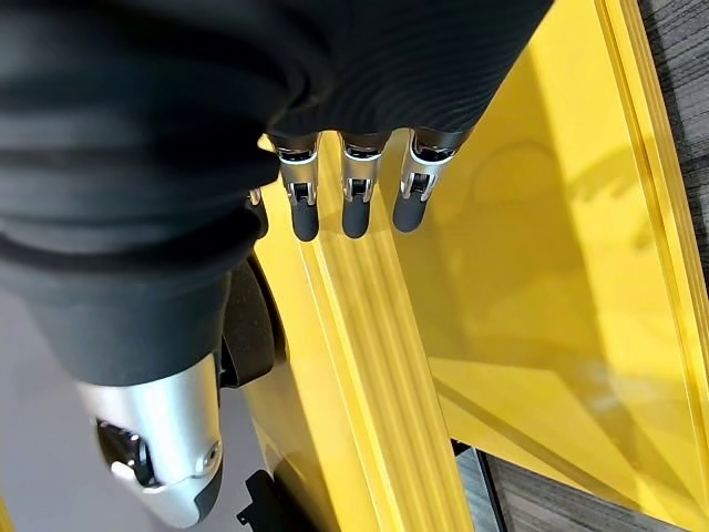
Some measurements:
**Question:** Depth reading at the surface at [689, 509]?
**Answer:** ~32.0 cm

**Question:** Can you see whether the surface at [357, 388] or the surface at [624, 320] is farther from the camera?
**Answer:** The surface at [624, 320]

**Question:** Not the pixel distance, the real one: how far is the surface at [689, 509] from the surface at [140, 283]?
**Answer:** ~49.8 cm

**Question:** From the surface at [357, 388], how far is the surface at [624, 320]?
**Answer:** ~30.6 cm

